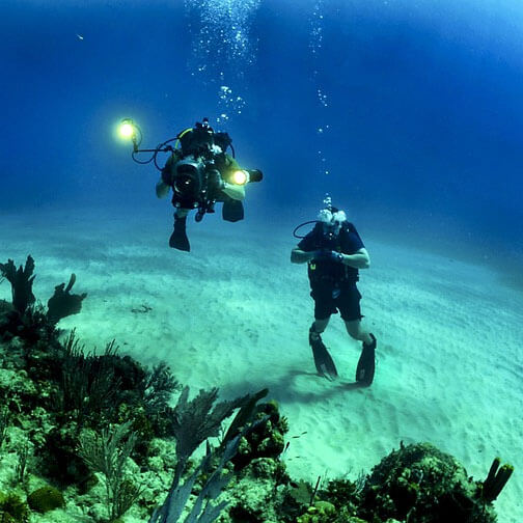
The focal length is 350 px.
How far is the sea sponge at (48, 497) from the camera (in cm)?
191.7
